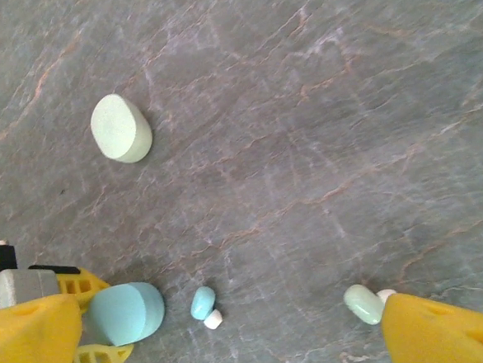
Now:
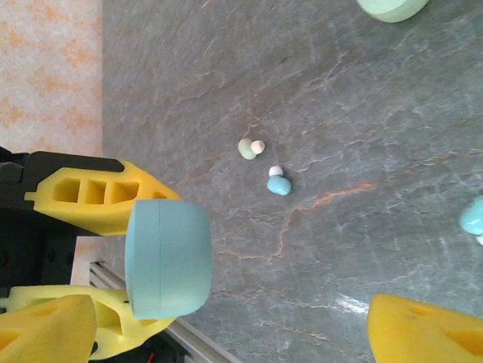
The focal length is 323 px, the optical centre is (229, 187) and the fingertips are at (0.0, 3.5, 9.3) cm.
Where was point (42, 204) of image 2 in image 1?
out of view
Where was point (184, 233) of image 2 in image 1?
out of view
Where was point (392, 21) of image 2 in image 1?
[131, 161]
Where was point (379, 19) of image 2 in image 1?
[121, 161]
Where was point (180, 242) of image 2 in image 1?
out of view
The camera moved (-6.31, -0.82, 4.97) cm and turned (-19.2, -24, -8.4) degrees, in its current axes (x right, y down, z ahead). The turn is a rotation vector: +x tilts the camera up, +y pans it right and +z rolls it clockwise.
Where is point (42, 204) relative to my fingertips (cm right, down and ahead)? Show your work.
In image 1: out of view, so can't triangulate
Estimated depth ≈ 12.8 cm
Right of the camera = (x − centre x) × depth / focal length = (42 − 229) × 12.8 / 323 = -7.4 cm
Down from the camera = (y − centre y) × depth / focal length = (204 − 187) × 12.8 / 323 = 0.7 cm
From the fingertips = (right, down, depth) − fingertips = (-7.4, 0.7, 12.8) − (0.0, 3.5, 9.3) = (-7.4, -2.8, 3.5) cm
If I closed now, would that point be between the fingertips? no
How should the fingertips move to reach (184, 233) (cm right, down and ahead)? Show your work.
In image 1: out of view, so can't triangulate
Estimated depth ≈ 10.6 cm
Right of the camera = (x − centre x) × depth / focal length = (184 − 229) × 10.6 / 323 = -1.5 cm
Down from the camera = (y − centre y) × depth / focal length = (233 − 187) × 10.6 / 323 = 1.5 cm
From the fingertips = (right, down, depth) − fingertips = (-1.5, 1.5, 10.6) − (0.0, 3.5, 9.3) = (-1.5, -2.0, 1.3) cm
If I closed now, would that point be between the fingertips? no
